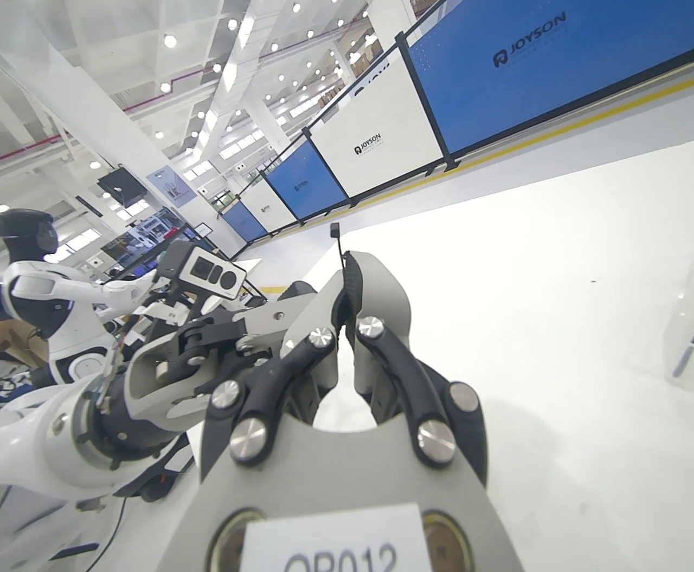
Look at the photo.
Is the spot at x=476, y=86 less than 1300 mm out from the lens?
no
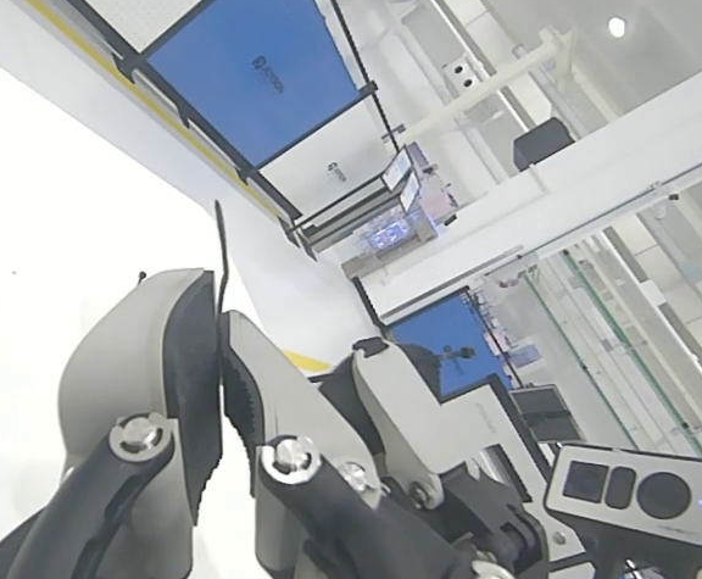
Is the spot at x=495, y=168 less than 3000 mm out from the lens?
no
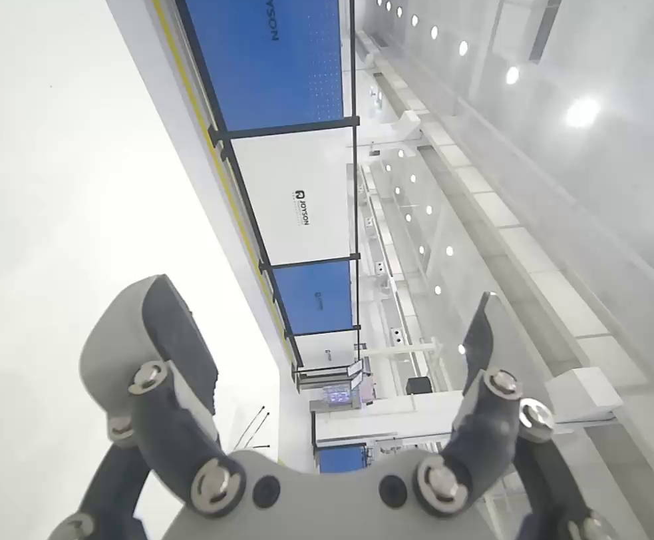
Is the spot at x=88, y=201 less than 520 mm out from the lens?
yes
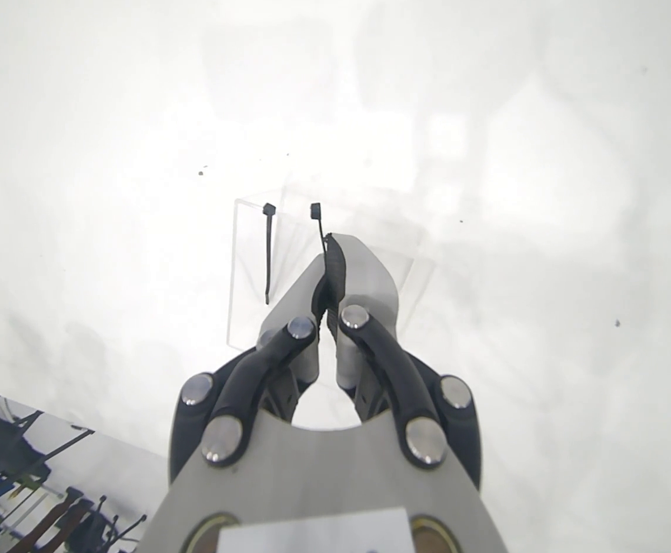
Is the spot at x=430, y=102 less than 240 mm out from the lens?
yes
